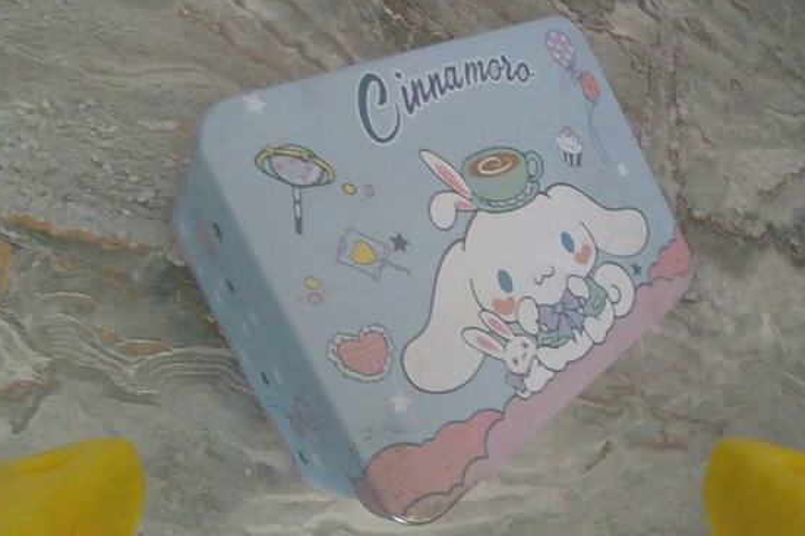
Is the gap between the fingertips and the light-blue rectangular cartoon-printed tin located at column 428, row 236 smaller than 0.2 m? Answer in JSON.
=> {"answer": true}
